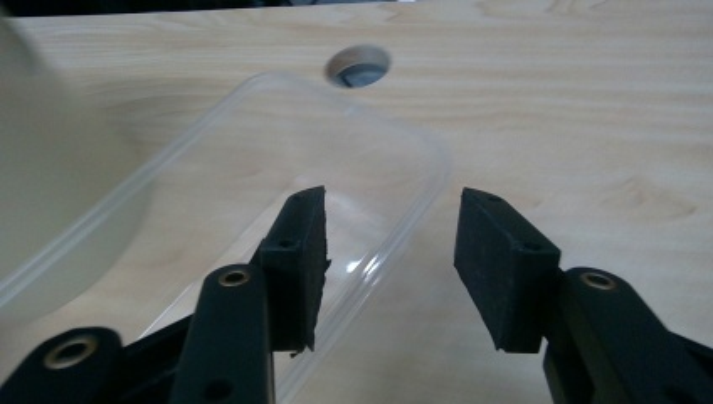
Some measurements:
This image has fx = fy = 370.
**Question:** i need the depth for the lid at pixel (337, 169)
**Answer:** ~22.3 cm

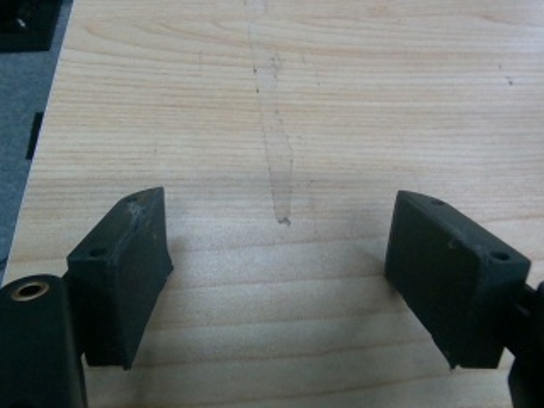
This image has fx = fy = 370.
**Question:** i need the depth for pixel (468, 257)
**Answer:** ~7.1 cm

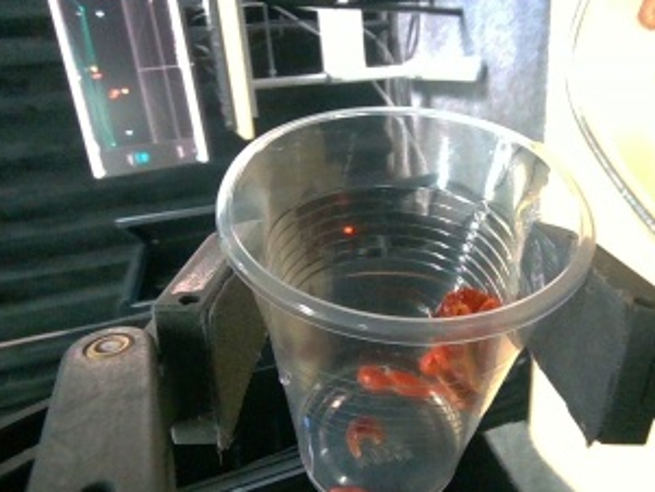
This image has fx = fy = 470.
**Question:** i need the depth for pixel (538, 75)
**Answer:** ~122.9 cm

